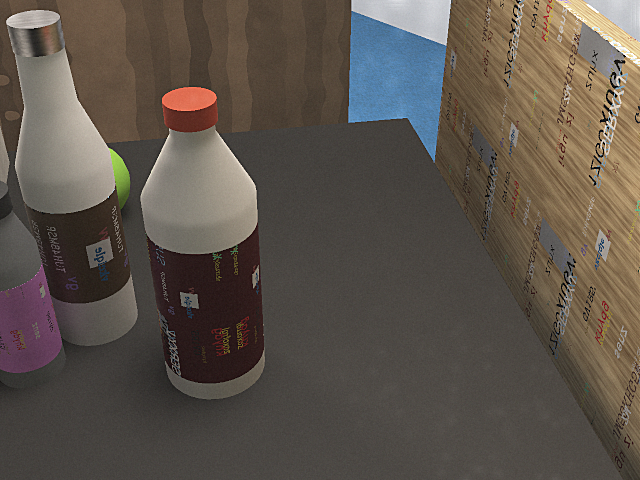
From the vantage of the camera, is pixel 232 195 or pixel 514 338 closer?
pixel 232 195

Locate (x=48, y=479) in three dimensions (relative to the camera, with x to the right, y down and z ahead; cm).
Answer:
(-16.4, 14.4, 47.7)

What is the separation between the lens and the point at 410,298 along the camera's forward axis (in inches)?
24.22

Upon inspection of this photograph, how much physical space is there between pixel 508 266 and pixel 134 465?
15.52 inches

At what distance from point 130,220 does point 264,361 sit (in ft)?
0.72

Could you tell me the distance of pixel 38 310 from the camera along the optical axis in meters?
0.51

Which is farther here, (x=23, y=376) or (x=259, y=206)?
(x=259, y=206)

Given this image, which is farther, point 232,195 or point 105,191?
point 105,191

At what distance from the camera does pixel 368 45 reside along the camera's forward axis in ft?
11.38

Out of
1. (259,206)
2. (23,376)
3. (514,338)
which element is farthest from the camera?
(259,206)

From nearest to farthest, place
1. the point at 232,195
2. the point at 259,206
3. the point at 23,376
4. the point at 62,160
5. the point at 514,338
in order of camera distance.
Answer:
the point at 232,195 < the point at 62,160 < the point at 23,376 < the point at 514,338 < the point at 259,206

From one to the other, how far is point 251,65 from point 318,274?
1.945ft

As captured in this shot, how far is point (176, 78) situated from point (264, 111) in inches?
5.54

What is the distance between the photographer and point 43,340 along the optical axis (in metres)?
0.52

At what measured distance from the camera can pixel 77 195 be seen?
1.638 feet

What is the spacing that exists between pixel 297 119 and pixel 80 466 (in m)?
0.81

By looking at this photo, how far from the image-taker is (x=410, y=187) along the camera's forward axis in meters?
0.75

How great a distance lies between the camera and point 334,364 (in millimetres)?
556

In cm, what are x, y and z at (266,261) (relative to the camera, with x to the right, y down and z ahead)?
(-4.4, 1.8, 65.3)

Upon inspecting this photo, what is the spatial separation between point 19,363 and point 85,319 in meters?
0.05

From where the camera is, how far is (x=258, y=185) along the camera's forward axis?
0.75 m

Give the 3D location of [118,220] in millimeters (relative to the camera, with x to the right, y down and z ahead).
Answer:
(-137, -13, 539)

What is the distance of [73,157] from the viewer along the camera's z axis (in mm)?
490
